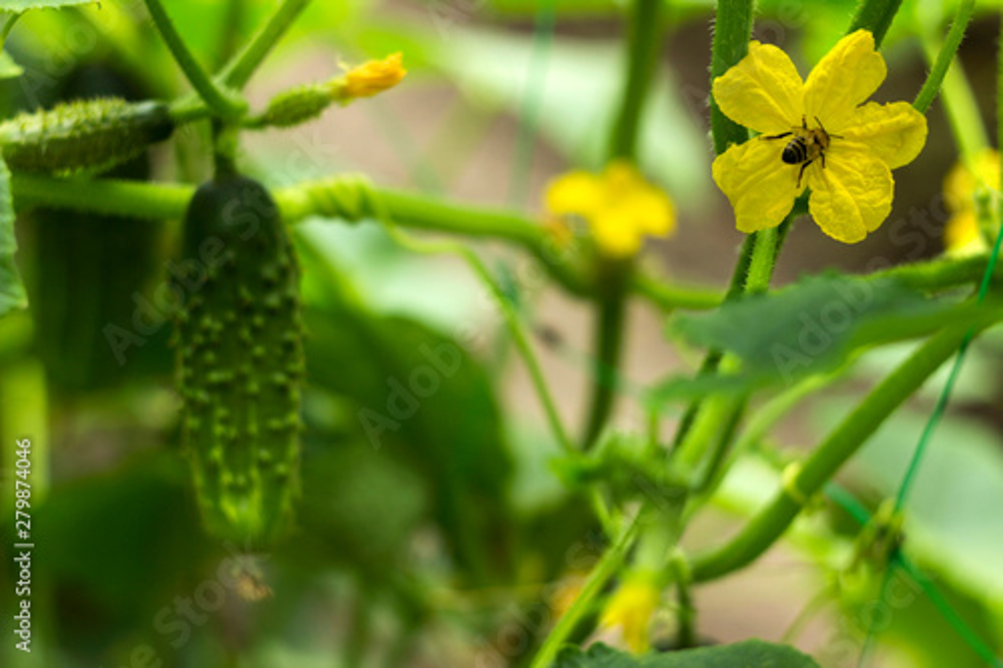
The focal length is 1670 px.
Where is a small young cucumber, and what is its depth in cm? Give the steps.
Position in the image: (241, 360)
Edges: (233, 175), (249, 544)
Size in the image = sqrt((249 - 233)**2 + (544 - 175)**2) = 369 px
Actual size ~ 8.9 cm
Depth = focal length * actual size / size in the image = 1670 * 8.9 / 369 = 40.3 cm
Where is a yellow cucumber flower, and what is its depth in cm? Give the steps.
Position in the image: (815, 139)
Edges: (719, 107), (915, 155)
Size in the image = sqrt((915 - 719)**2 + (155 - 107)**2) = 202 px
Actual size ~ 4.2 cm
Depth = focal length * actual size / size in the image = 1670 * 4.2 / 202 = 34.7 cm
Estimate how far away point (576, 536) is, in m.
0.585
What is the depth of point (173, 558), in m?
0.595
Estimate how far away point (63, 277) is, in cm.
51.3
